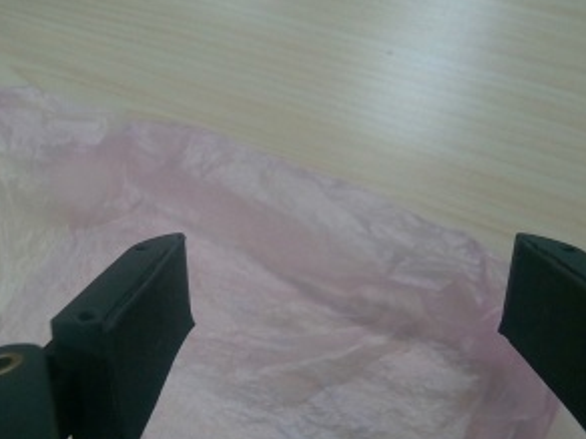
From the camera, how far is point (219,121)? (Unit: meters) Roughly is fine. Answer in a sentence.
Its depth is about 0.24 meters.

I'd like to know which is nearer the camera: point (366,29) or point (279,189). Tell me briefly.
Looks like point (279,189).

Work out how far point (304,291) is from the camera's viewpoint. (Unit: meters) Roughly is fine. Answer in a sentence.
The depth is 0.18 meters.

Is point (364,89) at a shallower depth than point (408,325)?
nope

Report the depth value at point (21,37). (Unit: meters) Roughly is fine. Answer in a sentence.
It's 0.29 meters away.

How far apart are point (219,121) and point (279,189) in real space, point to point? (Unit: meters) Roughly is fine. Tell me briefly.
Around 0.06 meters, point to point.

